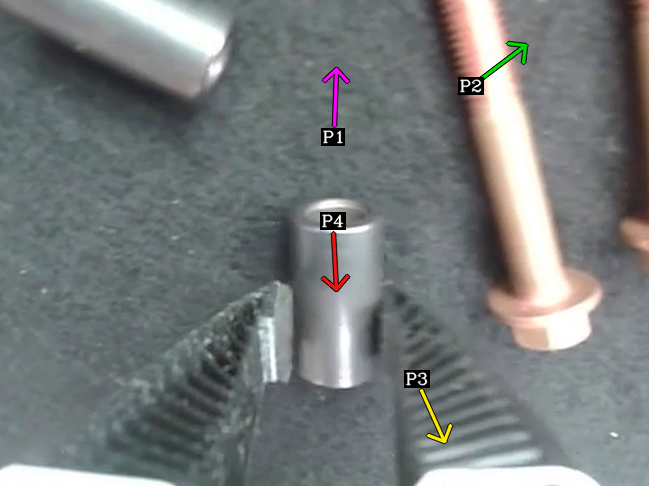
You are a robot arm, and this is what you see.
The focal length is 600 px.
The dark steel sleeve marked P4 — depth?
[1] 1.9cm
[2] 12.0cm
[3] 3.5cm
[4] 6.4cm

2

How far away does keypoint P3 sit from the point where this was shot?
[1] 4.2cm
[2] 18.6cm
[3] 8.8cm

3

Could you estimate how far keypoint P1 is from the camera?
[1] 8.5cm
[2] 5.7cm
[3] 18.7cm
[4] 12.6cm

4

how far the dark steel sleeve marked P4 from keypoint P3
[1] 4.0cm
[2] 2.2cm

1

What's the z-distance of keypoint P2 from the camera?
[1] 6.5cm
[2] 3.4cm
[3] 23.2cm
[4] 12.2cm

4

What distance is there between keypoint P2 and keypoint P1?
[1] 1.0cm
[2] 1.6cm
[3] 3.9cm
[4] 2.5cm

3

